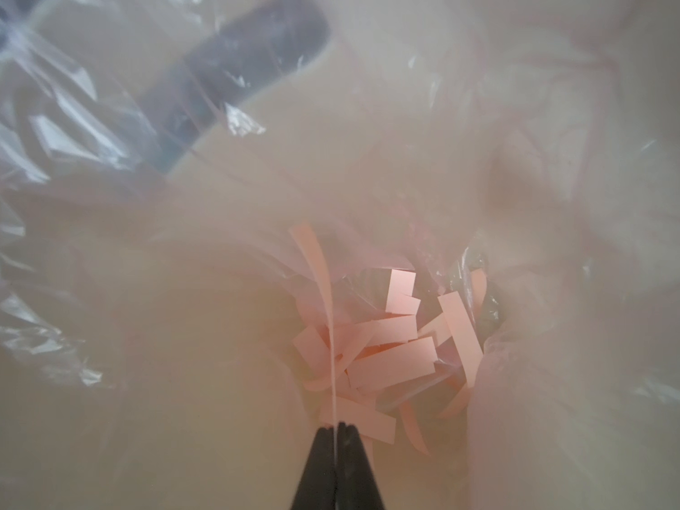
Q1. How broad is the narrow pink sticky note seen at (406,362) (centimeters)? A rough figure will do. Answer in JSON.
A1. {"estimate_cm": 3}

